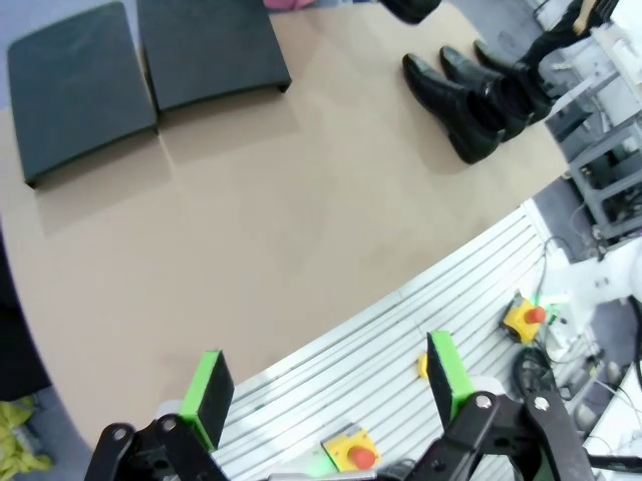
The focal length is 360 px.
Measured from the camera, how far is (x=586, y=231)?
2.12 m

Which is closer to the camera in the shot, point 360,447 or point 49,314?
point 49,314

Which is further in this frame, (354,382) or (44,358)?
(354,382)

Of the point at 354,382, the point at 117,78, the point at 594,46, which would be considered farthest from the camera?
the point at 594,46

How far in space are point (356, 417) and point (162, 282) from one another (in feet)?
1.39

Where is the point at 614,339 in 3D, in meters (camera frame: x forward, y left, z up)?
(1.979, -2.113, -0.673)

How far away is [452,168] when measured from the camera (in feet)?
2.20

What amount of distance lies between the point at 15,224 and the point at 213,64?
15.44 inches

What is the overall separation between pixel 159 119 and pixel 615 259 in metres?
0.93

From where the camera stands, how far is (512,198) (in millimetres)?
703

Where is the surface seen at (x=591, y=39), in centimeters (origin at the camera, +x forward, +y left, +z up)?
(243.0, -262.2, 202.4)

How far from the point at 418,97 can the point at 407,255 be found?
0.33 meters

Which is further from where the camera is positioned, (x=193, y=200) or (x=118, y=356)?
(x=193, y=200)

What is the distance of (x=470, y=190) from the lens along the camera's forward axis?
26.38 inches

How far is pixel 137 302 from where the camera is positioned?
1.464 feet

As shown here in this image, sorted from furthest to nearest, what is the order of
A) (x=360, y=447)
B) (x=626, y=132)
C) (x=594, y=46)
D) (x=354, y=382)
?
(x=594, y=46) > (x=626, y=132) > (x=354, y=382) > (x=360, y=447)

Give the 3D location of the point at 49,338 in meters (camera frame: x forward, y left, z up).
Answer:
(0.390, 0.376, -0.126)

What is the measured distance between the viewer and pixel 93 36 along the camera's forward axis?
16.26 inches

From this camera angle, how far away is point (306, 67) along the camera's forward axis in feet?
2.07

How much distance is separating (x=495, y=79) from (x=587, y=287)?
1.660ft

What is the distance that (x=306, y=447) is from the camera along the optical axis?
0.59 m

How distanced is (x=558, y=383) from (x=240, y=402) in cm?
78.8

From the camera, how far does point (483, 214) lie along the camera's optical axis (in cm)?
66.4
